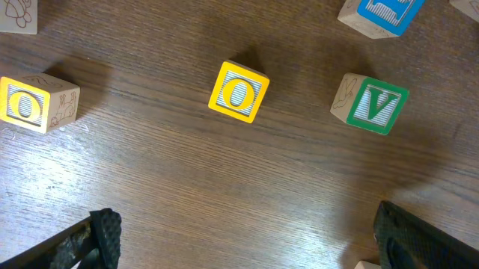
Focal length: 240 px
The block seen at x=370, y=100 is at a depth of 14.8 centimeters.
The width of the block seen at x=370, y=100 is 4.1 centimeters.
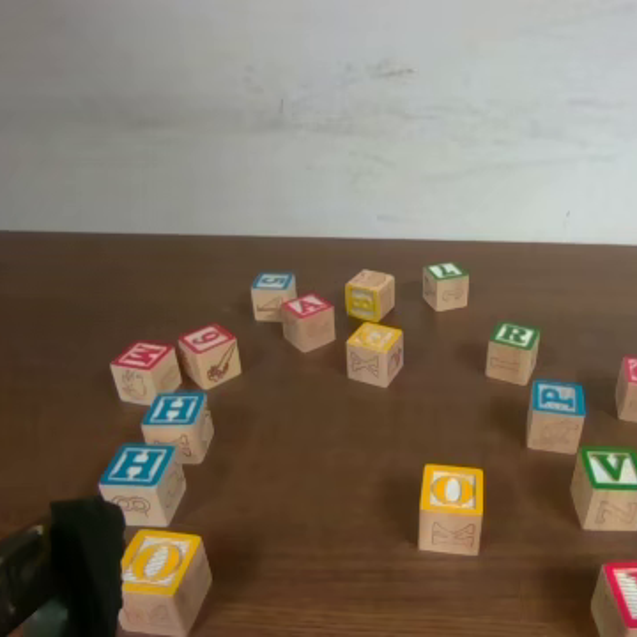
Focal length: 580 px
The block seen at x=450, y=529 is at a depth of 28.0 centimeters.
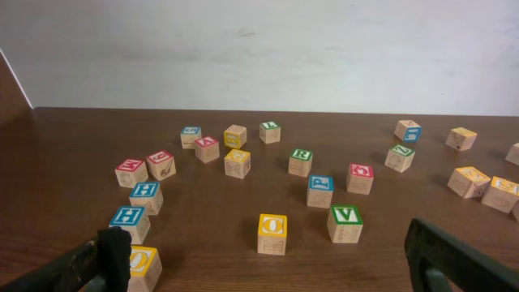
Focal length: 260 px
The block seen at x=272, y=228 is at a depth of 28.2 centimeters.
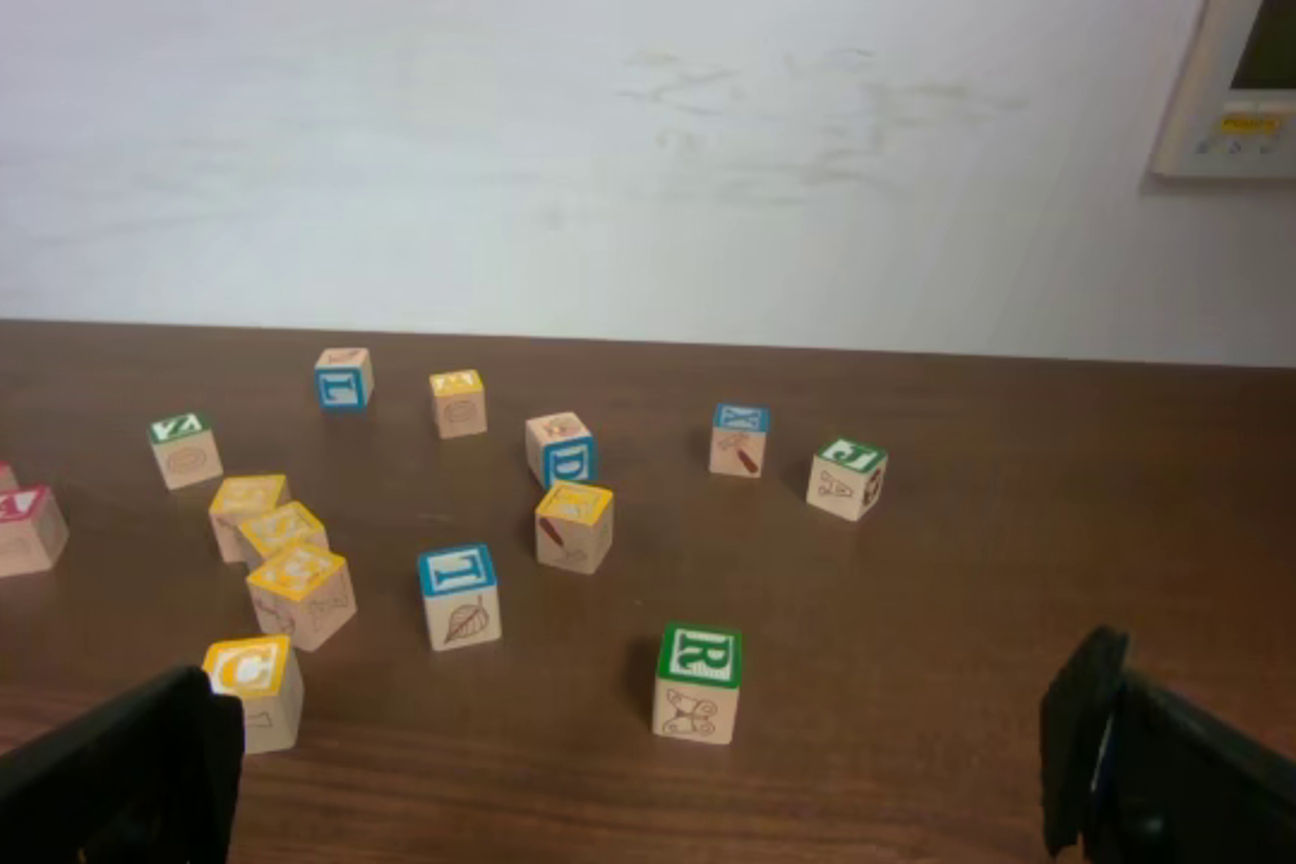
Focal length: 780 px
The block seen at x=699, y=661 is at a depth of 28.8 centimeters.
